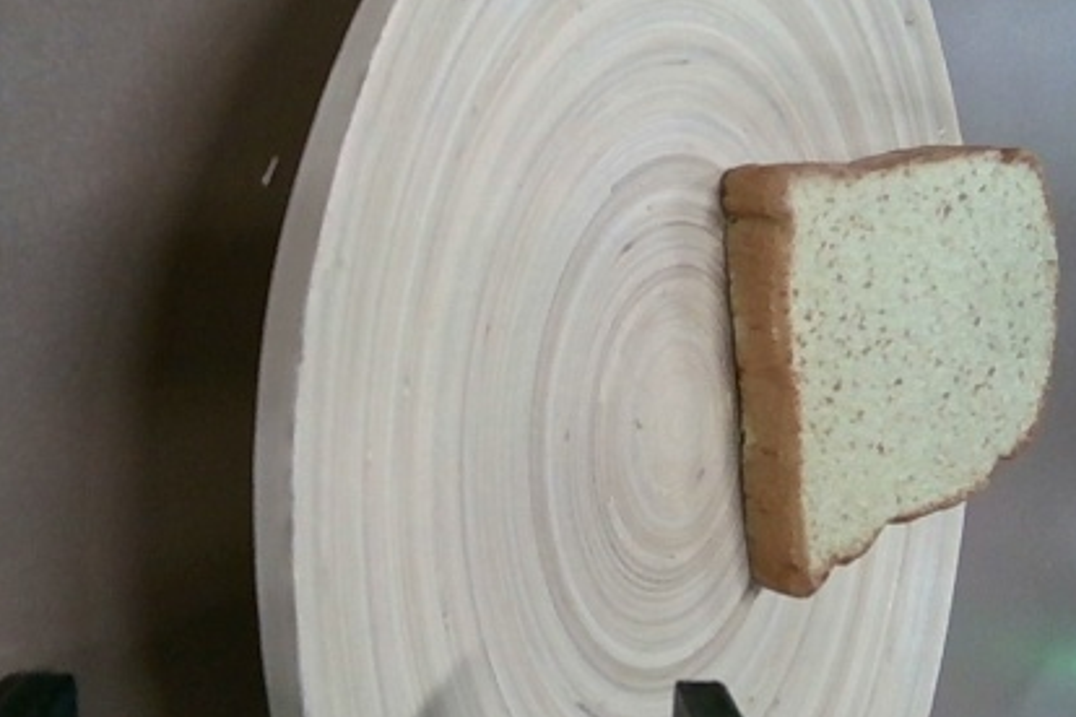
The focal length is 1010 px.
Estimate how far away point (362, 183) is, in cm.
13.2
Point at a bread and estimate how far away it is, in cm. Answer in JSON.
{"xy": [892, 276], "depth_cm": 27.8}
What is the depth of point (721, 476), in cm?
26.8
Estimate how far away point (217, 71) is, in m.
0.161
